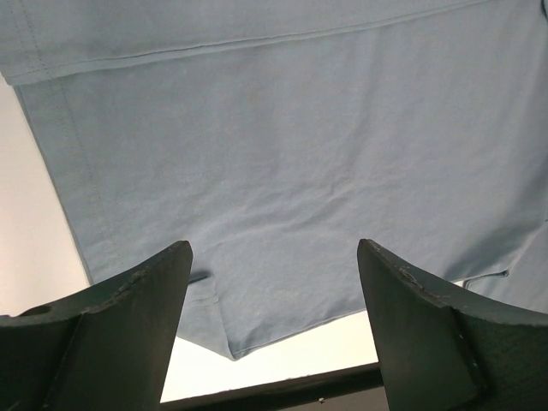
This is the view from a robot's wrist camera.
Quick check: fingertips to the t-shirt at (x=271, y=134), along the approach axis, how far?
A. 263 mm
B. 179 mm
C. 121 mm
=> C
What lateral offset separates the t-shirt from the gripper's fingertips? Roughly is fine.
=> Left 2 mm
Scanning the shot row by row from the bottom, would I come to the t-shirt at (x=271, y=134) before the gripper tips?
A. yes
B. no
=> B
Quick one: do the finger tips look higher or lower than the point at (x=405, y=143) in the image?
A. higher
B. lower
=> B
